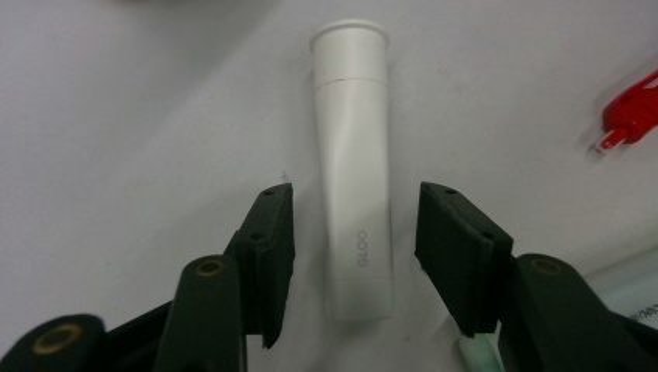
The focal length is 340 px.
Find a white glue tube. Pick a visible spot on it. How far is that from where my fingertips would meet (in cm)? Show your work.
Where the fingertips would meet: at (357, 208), depth ≈ 11.4 cm
White glue tube: at (349, 42), depth ≈ 10.2 cm
Ahead = object depth − fingertip depth = 10.2 − 11.4 = -1.2 cm
Right of the fingertips ≈ -0.3 cm
Down from the fingertips ≈ -5.1 cm
Distance = √(ahead² + right² + down²) = √((-1.2)² + (-0.3)² + (-5.1)²) = 5.2 cm
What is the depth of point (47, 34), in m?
0.123
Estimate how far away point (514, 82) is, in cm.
13.0
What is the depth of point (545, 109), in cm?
12.9
